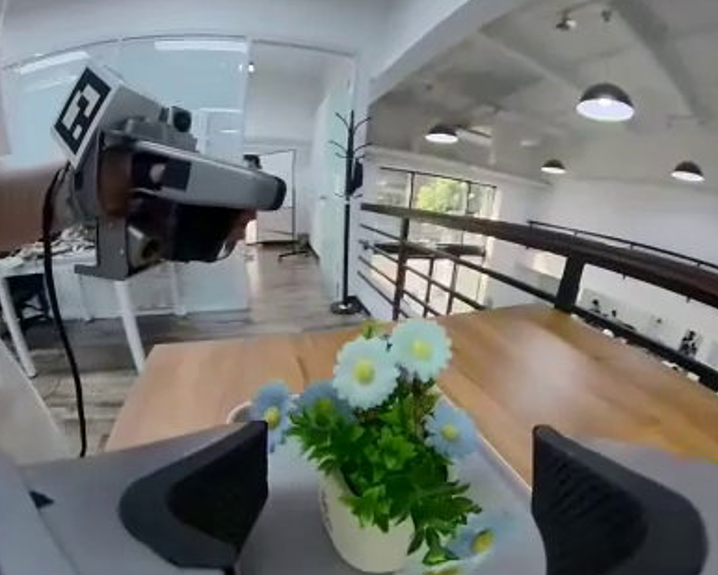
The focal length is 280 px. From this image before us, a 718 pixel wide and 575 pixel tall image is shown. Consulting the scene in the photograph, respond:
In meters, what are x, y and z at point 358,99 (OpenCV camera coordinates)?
(-0.040, -1.641, 2.221)

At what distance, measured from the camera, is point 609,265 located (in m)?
0.64

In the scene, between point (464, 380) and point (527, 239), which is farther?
point (527, 239)

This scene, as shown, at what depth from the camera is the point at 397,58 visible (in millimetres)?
1787

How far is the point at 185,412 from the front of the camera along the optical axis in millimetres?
331

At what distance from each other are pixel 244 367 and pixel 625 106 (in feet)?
10.13

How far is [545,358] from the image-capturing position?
0.47 meters

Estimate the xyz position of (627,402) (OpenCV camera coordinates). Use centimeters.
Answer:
(44.2, 19.2, 32.4)

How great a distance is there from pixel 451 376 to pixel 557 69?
202.38 inches

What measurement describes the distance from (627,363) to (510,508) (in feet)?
1.61

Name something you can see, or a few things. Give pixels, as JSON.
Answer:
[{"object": "pot", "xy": [365, 520]}]

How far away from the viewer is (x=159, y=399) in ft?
1.14

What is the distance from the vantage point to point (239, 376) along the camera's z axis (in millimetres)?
414

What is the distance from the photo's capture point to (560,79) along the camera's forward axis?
3.20 m

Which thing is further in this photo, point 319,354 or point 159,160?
point 319,354

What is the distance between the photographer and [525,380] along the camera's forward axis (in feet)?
1.35

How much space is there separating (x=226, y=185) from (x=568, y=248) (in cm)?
97.7
